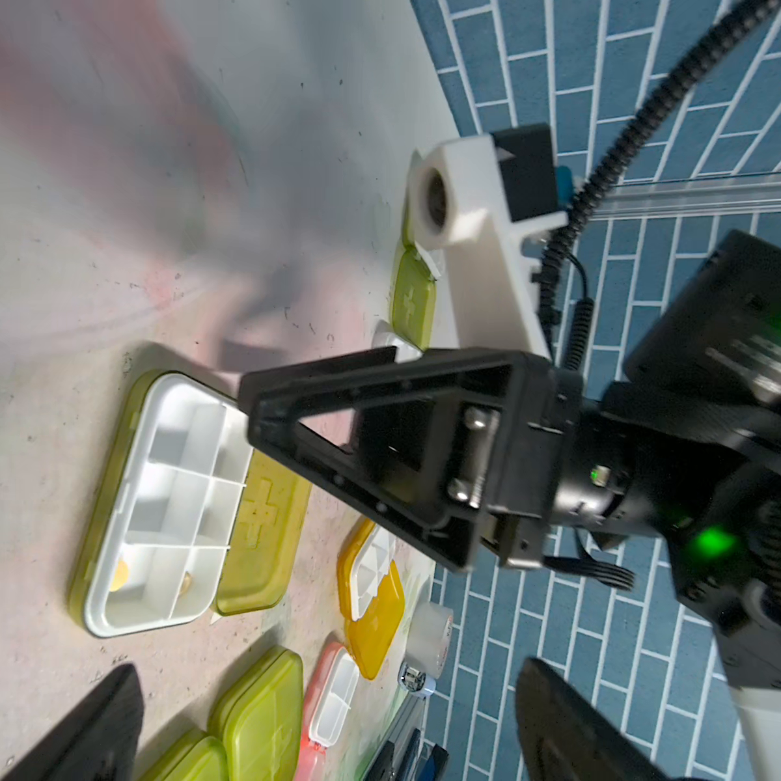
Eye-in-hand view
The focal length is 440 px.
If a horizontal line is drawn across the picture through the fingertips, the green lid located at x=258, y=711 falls below it.
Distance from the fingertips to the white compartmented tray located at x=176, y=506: 12.2 cm.
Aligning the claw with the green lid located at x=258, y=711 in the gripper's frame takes 4.0 cm left and 16.7 cm down.
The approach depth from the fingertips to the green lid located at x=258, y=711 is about 9.2 cm.
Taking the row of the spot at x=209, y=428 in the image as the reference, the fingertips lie below it.
